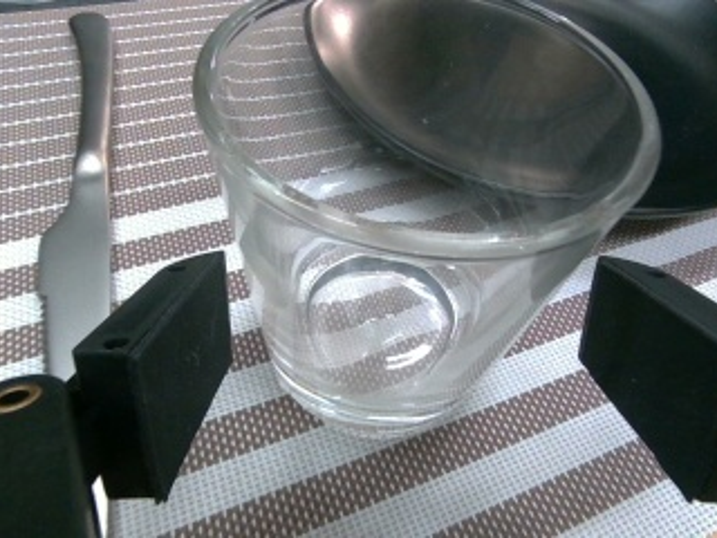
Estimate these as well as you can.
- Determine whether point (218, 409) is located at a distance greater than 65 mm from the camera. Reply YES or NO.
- YES.
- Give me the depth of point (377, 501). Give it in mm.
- 119 mm.
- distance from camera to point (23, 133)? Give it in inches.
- 7.4 in.
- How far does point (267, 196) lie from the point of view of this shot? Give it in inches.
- 2.4 in.
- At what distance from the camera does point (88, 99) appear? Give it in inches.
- 7.5 in.
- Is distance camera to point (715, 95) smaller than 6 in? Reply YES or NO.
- NO.
